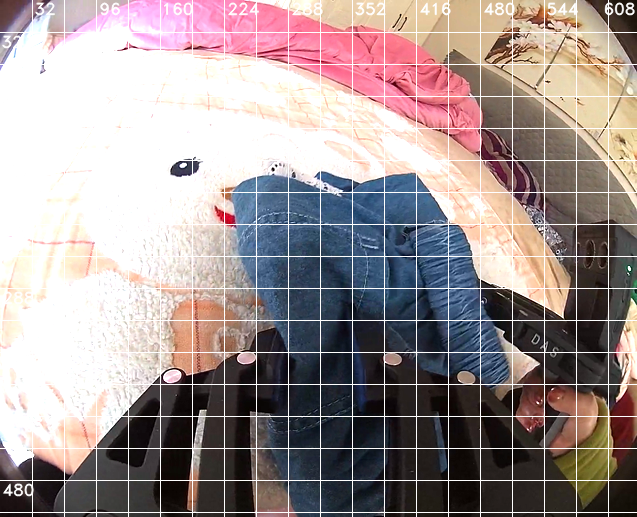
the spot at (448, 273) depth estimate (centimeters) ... 11.9
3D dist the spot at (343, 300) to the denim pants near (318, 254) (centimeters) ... 2.3
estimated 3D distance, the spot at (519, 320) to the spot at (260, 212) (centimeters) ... 15.5
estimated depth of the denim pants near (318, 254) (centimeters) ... 10.9
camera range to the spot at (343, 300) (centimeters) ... 10.7
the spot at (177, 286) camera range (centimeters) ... 12.3
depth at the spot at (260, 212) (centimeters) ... 11.4
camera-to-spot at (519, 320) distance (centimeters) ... 10.2
